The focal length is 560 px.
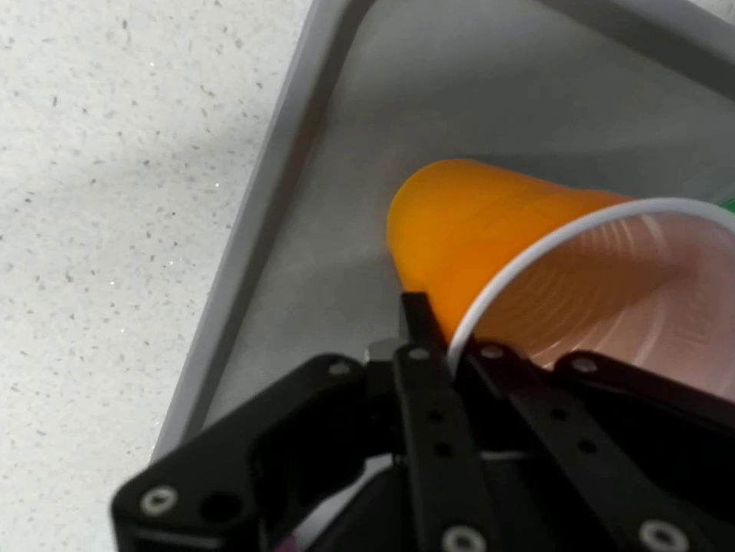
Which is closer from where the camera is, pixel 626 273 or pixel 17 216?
pixel 626 273

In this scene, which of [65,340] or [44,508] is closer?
[65,340]

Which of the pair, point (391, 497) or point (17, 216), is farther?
point (17, 216)

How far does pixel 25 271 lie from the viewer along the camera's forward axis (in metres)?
0.23

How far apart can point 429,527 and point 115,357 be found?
0.738 feet

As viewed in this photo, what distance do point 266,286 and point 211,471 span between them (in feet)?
0.55

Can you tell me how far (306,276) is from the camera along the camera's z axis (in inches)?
10.03

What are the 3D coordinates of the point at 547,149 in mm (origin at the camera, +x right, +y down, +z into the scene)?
(78, -55, 249)

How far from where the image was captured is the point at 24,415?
0.864ft

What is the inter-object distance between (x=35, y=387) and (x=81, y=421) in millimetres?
28

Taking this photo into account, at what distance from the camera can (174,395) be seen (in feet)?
0.90

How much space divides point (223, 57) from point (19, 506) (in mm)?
258

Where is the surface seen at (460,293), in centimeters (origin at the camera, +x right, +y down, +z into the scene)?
(2.3, 0.4, 14.1)

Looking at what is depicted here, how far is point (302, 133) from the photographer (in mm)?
221

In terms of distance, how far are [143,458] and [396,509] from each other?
245 millimetres

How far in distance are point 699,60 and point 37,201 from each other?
0.906 feet

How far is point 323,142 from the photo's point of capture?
228 mm

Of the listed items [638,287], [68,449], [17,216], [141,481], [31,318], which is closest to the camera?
[141,481]

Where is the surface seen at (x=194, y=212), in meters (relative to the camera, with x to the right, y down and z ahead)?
(-0.074, -0.027, 0.234)

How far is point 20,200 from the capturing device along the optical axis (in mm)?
217

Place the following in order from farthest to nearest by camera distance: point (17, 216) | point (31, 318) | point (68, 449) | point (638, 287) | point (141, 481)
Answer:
point (68, 449)
point (31, 318)
point (17, 216)
point (638, 287)
point (141, 481)

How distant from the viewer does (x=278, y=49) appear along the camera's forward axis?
212 millimetres

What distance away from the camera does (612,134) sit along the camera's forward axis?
0.25 m
